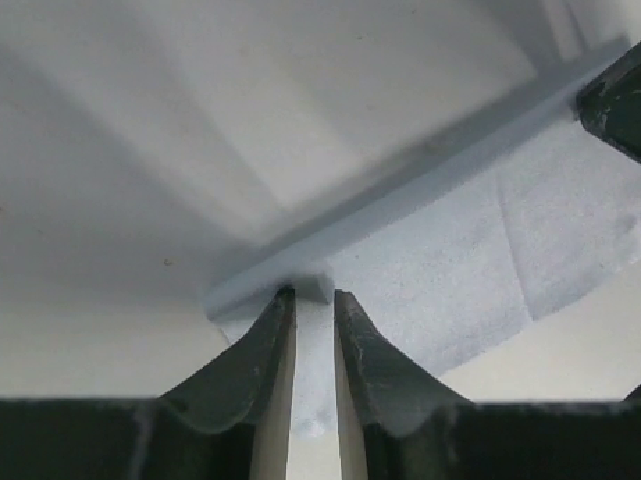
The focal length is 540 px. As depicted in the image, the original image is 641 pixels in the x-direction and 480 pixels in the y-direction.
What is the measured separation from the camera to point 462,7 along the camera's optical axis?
0.13 metres

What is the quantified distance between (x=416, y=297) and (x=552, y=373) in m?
0.07

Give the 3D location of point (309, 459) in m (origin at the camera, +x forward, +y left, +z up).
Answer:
(0.175, 0.004, -0.070)

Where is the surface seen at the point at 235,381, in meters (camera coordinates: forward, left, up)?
(0.085, 0.013, -0.022)

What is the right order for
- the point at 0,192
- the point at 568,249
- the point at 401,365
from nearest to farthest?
the point at 401,365 < the point at 0,192 < the point at 568,249

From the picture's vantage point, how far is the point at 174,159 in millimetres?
129

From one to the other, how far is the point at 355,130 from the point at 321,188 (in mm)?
17

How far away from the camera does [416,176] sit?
147 mm

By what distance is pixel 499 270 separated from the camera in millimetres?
165

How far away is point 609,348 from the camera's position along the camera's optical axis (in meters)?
0.19

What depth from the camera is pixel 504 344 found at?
0.580ft

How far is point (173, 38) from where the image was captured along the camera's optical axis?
0.12 m

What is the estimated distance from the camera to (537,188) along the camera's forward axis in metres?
0.16

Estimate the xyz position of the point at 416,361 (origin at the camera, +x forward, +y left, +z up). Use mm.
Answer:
(170, -30, -38)

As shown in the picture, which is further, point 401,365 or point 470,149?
point 470,149

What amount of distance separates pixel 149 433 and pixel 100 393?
126 mm

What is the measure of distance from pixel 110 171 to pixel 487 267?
109mm

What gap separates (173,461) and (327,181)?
0.350 ft

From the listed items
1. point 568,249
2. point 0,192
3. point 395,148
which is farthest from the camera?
point 568,249

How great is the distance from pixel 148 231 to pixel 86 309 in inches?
1.02

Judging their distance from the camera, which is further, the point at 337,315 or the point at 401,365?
the point at 337,315

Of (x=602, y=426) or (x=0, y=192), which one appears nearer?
(x=602, y=426)

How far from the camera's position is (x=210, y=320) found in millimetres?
147
